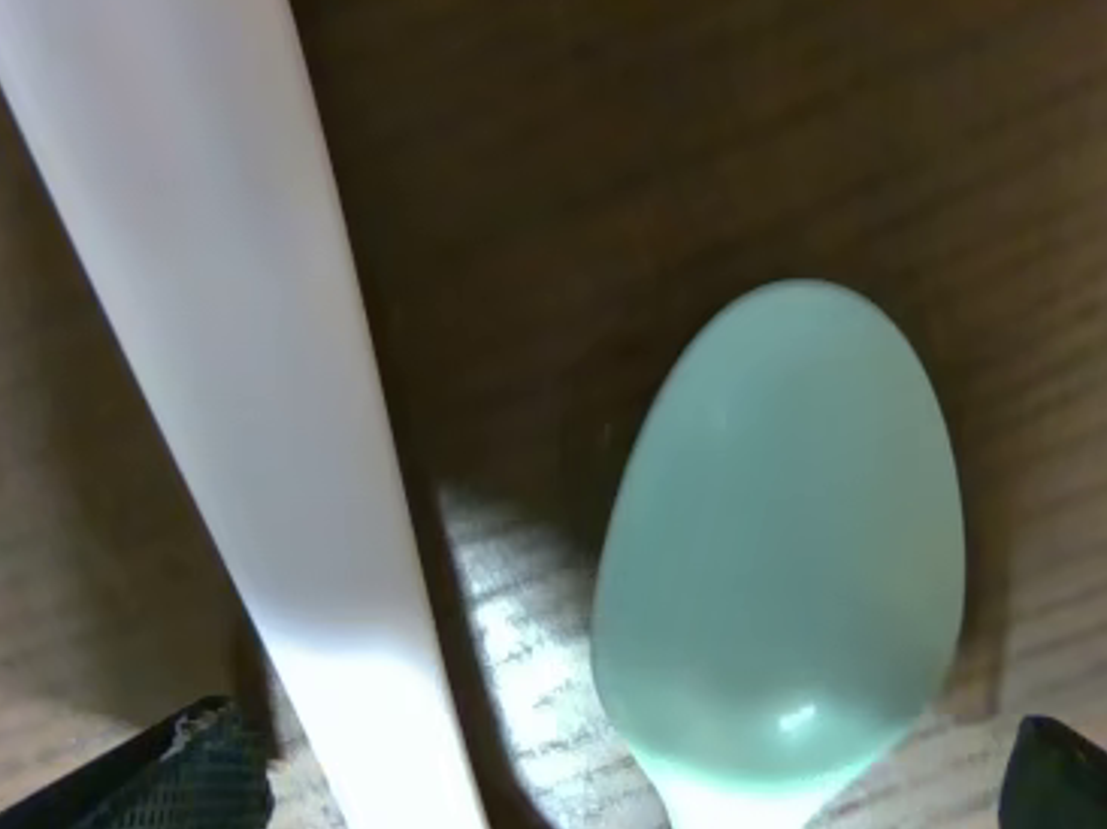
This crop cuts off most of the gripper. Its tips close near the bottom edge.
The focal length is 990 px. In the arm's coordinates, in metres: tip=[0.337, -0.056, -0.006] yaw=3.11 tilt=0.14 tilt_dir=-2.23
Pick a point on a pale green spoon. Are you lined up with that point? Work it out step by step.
Pale green spoon: at (781, 588)
Going straight down, the gripper lands at: (613, 747)
Gap right in the picture ≈ 0.014 m
Gap up in the picture ≈ 0.022 m
Picture right, in the arm's axes = (cos(yaw), sin(yaw)) = (cos(3.11), sin(3.11)) = (-1.000, 0.032)
Picture up, in the arm's axes = (-sin(yaw), cos(yaw)) = (-0.032, -1.000)
Move = gap right · picture right + gap up · picture up = 0.014 · (-1.000, 0.032) + 0.022 · (-0.032, -1.000) = (-0.015, -0.022) m
Target = tip + move = (0.337, -0.056) + (-0.015, -0.022) = (0.322, -0.078) m
Distance to move = √((-0.015)² + (-0.022)²) = 0.027 m
Lined up (within 0.02 m)? 0.027 ≥ 0.02, so no
